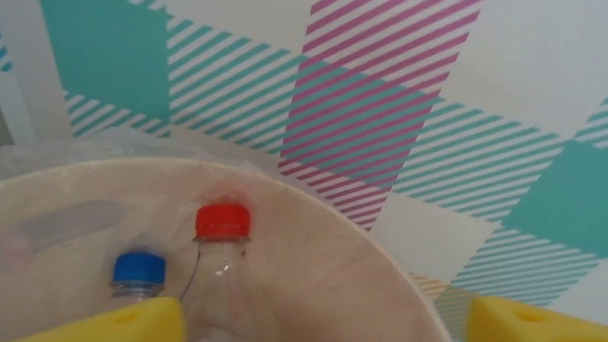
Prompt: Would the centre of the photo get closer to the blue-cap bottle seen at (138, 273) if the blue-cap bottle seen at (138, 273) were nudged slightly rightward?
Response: Yes.

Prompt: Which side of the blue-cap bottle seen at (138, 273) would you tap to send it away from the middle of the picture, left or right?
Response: Right.

